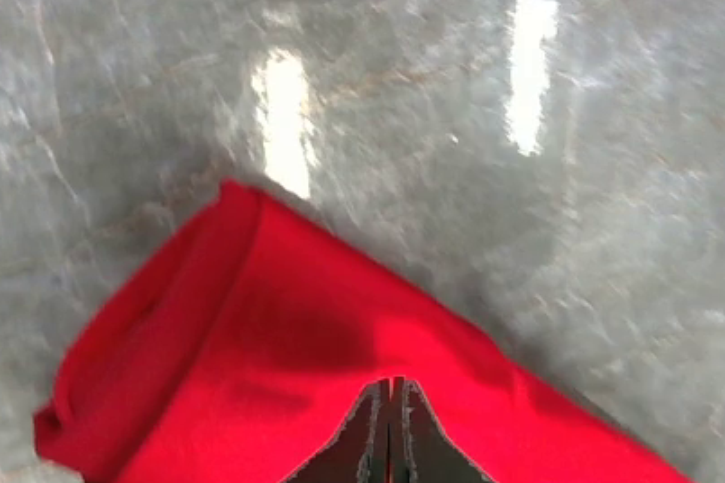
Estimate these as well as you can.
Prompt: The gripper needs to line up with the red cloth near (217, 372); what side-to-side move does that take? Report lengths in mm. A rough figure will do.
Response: left by 41

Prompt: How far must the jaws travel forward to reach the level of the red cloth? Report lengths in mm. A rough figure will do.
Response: 15

